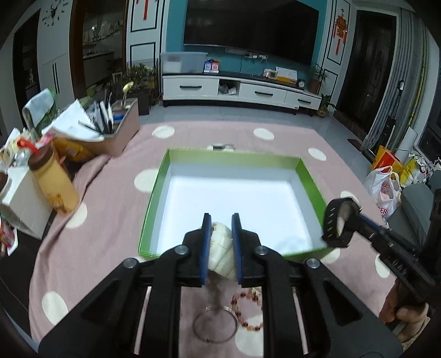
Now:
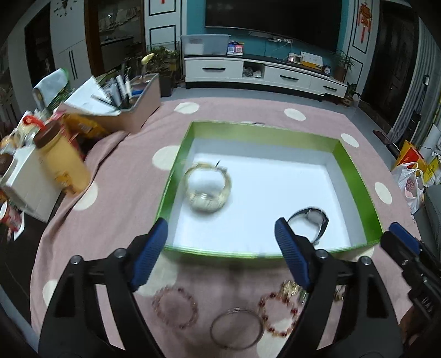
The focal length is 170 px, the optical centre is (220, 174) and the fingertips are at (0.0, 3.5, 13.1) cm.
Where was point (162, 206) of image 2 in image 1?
[146, 223]
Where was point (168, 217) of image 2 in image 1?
[151, 231]
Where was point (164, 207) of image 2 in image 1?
[147, 224]
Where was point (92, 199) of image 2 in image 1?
[82, 217]
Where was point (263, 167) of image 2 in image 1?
[232, 186]
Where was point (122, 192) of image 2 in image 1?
[109, 211]
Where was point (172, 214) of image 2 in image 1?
[154, 229]
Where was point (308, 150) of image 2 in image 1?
[273, 169]
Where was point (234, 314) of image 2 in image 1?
[212, 311]
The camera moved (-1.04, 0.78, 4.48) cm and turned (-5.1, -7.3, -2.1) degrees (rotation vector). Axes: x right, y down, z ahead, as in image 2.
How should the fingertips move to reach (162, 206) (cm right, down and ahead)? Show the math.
In image 1: (146, 223)
Lens distortion: too large to triangulate
Estimated depth ≈ 16.1 cm
Right of the camera ≈ -5.8 cm
Down from the camera ≈ 3.2 cm
Offset = (right, down, depth) - fingertips = (-5.8, 3.2, 16.1) - (0.0, 3.5, 13.1) = (-5.8, -0.3, 3.0) cm
If I closed now, would that point be between the fingertips? no
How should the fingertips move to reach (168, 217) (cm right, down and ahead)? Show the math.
In image 1: (151, 231)
Lens distortion: too large to triangulate
Estimated depth ≈ 18.0 cm
Right of the camera ≈ -5.9 cm
Down from the camera ≈ 4.8 cm
Offset = (right, down, depth) - fingertips = (-5.9, 4.8, 18.0) - (0.0, 3.5, 13.1) = (-5.9, 1.3, 4.9) cm
If I closed now, would that point be between the fingertips? no
